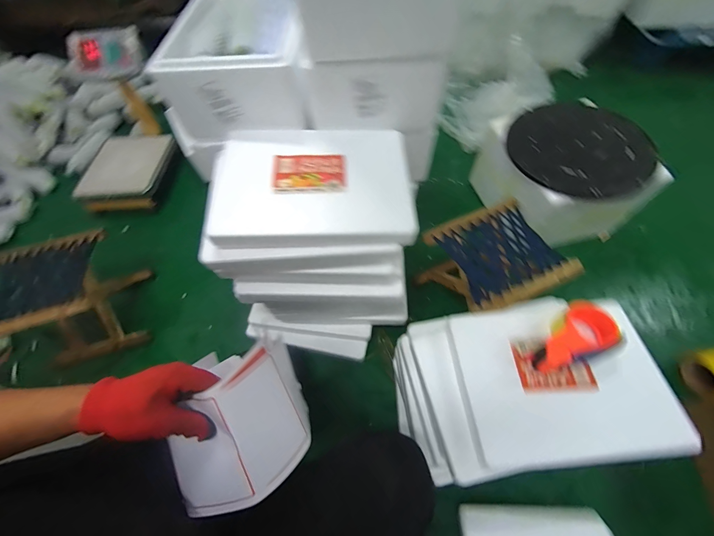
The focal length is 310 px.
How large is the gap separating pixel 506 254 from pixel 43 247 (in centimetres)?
119.2

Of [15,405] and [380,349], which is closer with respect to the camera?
[15,405]

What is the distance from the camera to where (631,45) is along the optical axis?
1.532 meters

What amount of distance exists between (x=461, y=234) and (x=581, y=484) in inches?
26.21

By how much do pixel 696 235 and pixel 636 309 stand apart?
1.148 metres

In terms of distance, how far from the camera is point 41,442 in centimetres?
31.3

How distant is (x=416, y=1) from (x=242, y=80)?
12.39 inches

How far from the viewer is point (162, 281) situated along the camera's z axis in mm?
1043

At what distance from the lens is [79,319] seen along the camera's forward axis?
90.6 centimetres

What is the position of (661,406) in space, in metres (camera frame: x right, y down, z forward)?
(0.478, 0.218, 0.482)

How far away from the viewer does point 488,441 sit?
499mm

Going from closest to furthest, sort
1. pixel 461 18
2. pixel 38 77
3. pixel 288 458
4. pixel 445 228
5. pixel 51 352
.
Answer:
pixel 288 458 < pixel 461 18 < pixel 445 228 < pixel 51 352 < pixel 38 77

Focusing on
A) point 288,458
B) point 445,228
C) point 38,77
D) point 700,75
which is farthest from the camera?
point 700,75

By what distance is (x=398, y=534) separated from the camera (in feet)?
1.455

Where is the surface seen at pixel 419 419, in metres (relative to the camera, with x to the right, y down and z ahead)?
(0.126, 0.304, 0.617)

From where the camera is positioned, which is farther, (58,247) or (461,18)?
(58,247)

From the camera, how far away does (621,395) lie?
1.669ft

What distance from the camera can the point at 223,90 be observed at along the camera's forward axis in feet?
1.839

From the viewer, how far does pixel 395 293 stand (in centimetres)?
62.9

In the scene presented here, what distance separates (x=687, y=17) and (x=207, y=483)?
2.359 meters

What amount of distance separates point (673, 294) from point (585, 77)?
106.5cm

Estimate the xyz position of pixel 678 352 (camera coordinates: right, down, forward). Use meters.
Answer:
(0.869, 0.228, 0.830)
